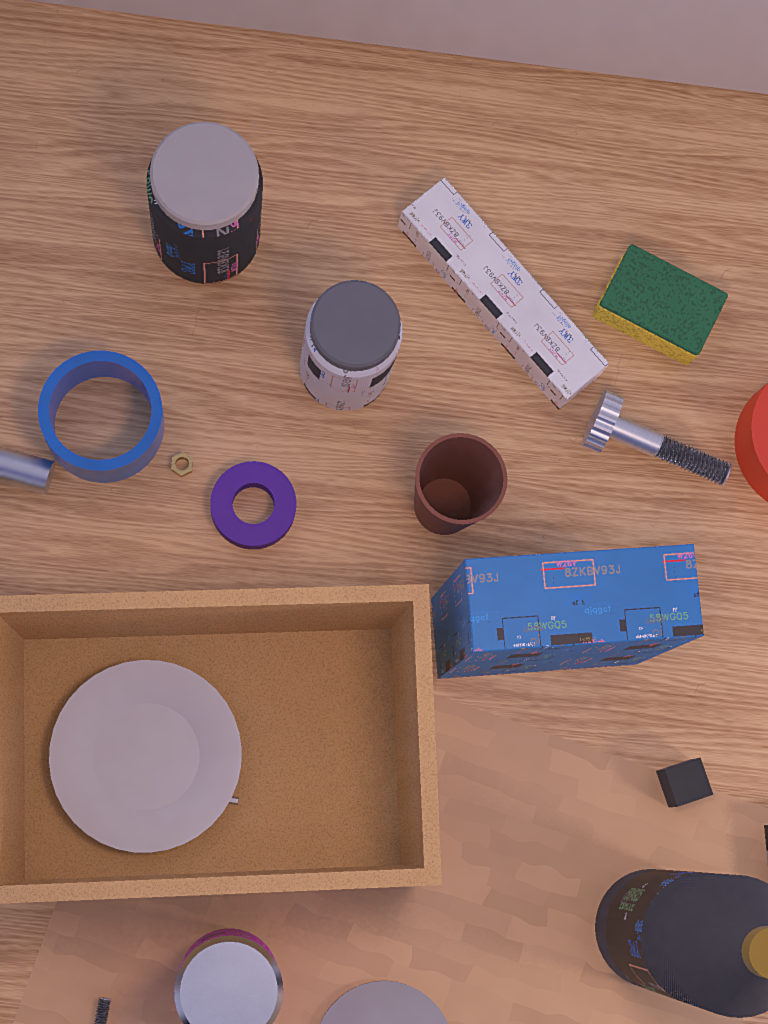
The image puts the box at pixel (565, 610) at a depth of one hundred twenty centimetres.
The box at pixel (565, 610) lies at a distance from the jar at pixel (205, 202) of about thirty-nine centimetres.
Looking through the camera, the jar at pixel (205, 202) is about one hundred thirty centimetres away.
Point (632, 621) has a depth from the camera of one hundred twenty-one centimetres.
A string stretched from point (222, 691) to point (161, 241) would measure thirty-four centimetres.
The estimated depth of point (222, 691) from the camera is one hundred thirty-eight centimetres.
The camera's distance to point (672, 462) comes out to one hundred forty-two centimetres.
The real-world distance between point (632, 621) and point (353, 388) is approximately twenty-nine centimetres.
